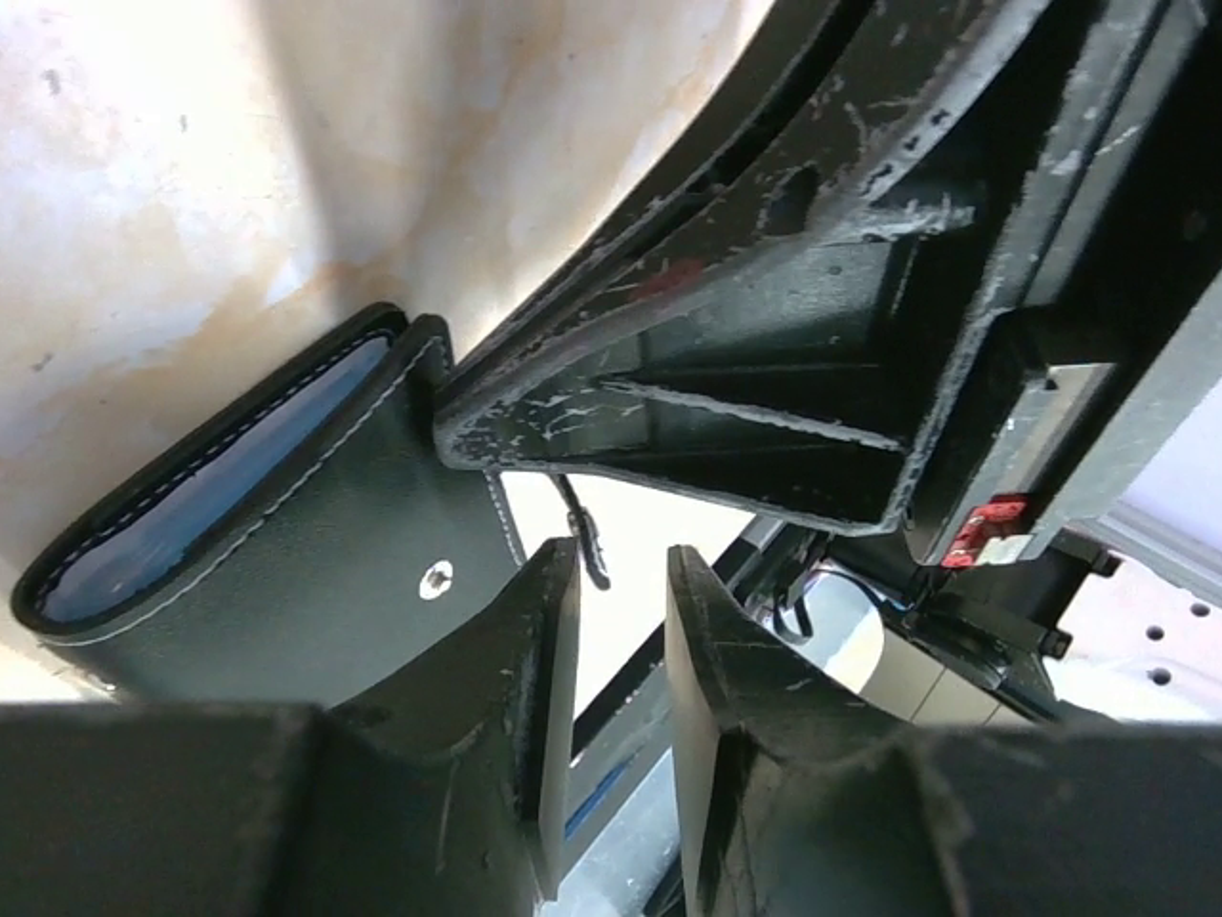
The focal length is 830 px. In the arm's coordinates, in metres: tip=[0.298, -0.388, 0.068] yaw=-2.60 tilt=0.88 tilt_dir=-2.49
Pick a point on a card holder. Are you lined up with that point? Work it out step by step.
Card holder: pixel (272, 554)
Spot straight below the gripper: (431, 442)
Offset right in the picture: about -0.043 m
Offset up in the picture: about 0.016 m (measured parallel to the ground, though from here the point appears below the landing spot)
Picture right, in the arm's axes = (cos(yaw), sin(yaw)) = (cos(-2.60), sin(-2.60)) = (-0.857, -0.516)
Picture up, in the arm's axes = (-sin(yaw), cos(yaw)) = (0.516, -0.857)
Move = offset right * picture right + offset up * picture up = -0.043 * (-0.857, -0.516) + 0.016 * (0.516, -0.857) = (0.045, 0.008) m
New position = tip + move = (0.298, -0.388) + (0.045, 0.008) = (0.343, -0.380) m
Length of the move = sqrt(0.045^2 + 0.008^2) = 0.046 m
Lined up (within 0.02 m)? 0.046 >= 0.02, so no
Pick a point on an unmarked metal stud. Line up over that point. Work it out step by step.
Unmarked metal stud: pixel (428, 583)
Spot straight below the gripper: (431, 442)
Offset right in the picture: about -0.017 m
Offset up in the picture: about -0.019 m
Picture right, in the arm's axes = (cos(yaw), sin(yaw)) = (cos(-2.60), sin(-2.60)) = (-0.857, -0.516)
Picture up, in the arm's axes = (-sin(yaw), cos(yaw)) = (0.516, -0.857)
Move = offset right * picture right + offset up * picture up = -0.017 * (-0.857, -0.516) + (-0.019) * (0.516, -0.857) = (0.005, 0.025) m
New position = tip + move = (0.298, -0.388) + (0.005, 0.025) = (0.303, -0.363) m
Length of the move = sqrt(0.005^2 + 0.025^2) = 0.025 m
Lined up before moving (within 0.02 m)? 0.025 >= 0.02, so no
